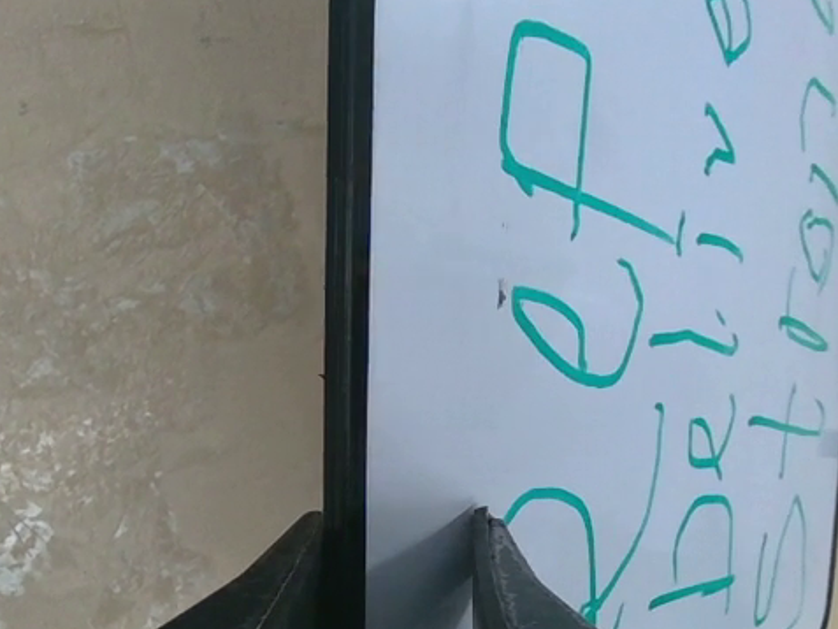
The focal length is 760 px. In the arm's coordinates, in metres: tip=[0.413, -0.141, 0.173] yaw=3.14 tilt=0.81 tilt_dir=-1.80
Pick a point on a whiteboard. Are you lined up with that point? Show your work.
Whiteboard: at (624, 120)
Going straight down, the gripper lands at: (401, 532)
Error right in the image ~ 0.060 m
Error up in the image ~ 0.093 m
Image right, in the arm's axes = (cos(yaw), sin(yaw)) = (cos(3.14), sin(3.14)) = (-1.000, 0.002)
Image up, in the arm's axes = (-sin(yaw), cos(yaw)) = (-0.002, -1.000)
Move = error right * image right + error up * image up = 0.060 * (-1.000, 0.002) + 0.093 * (-0.002, -1.000) = (-0.060, -0.093) m
Goal = tip + move = (0.413, -0.141) + (-0.060, -0.093) = (0.353, -0.234) m
Length of the move = sqrt((-0.060)**2 + (-0.093)**2) = 0.111 m
Lined up (within 0.02 m)? 0.111 >= 0.02, so no
